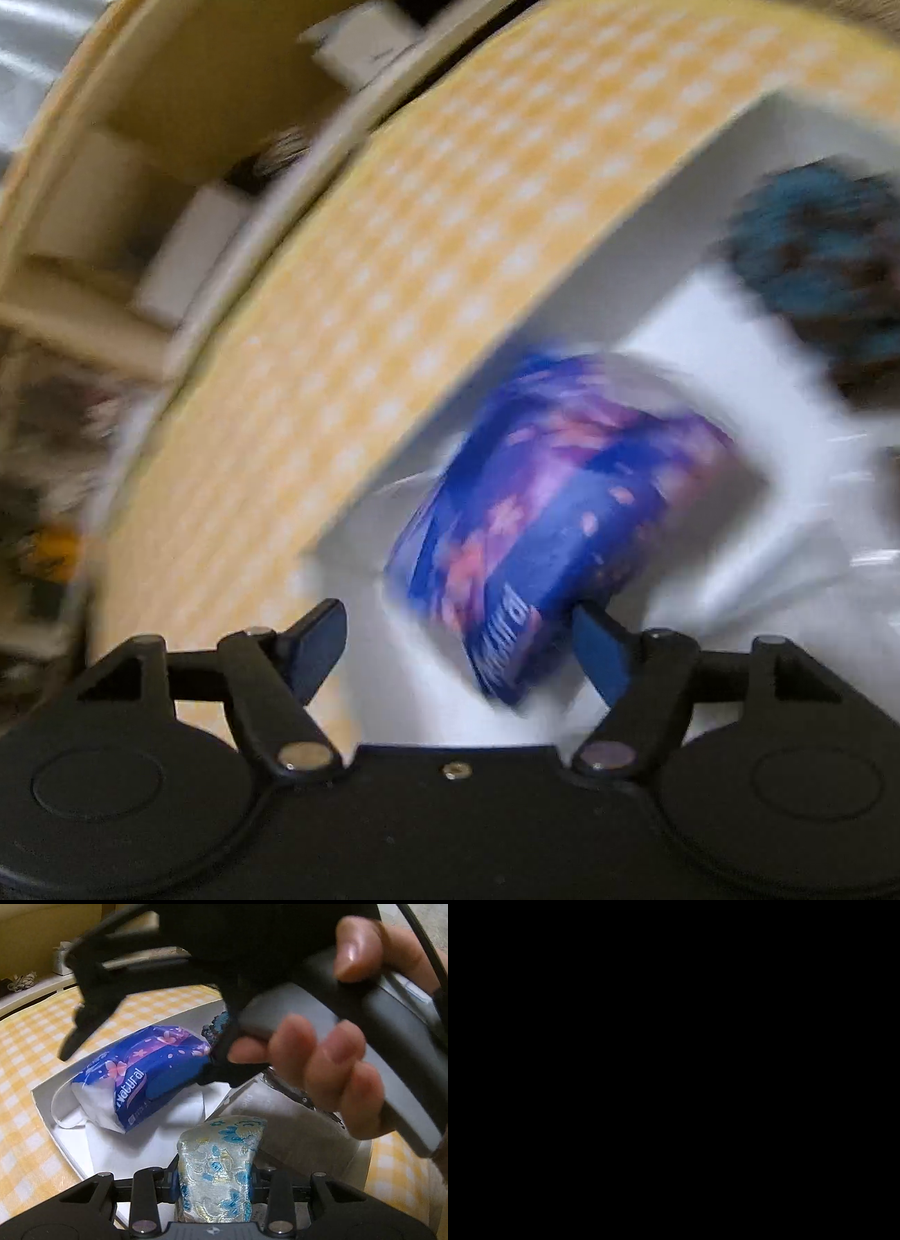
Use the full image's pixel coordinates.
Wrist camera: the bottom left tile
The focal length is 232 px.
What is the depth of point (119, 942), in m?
0.08
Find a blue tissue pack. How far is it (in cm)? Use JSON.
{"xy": [145, 1072], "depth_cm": 17.6}
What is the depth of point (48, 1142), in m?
0.19
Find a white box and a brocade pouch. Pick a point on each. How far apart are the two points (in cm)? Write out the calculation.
White box: pixel (58, 1102), depth ≈ 19.8 cm
Brocade pouch: pixel (219, 1170), depth ≈ 11.0 cm
Difference across the image ≈ 16.4 cm
Depth difference = 19.8 - 11.0 = 8.8 cm
Total distance = sqrt(difference across the image^2 + depth difference^2) = sqrt(16.4^2 + 8.8^2) = 18.6 cm
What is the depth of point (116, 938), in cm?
7.4
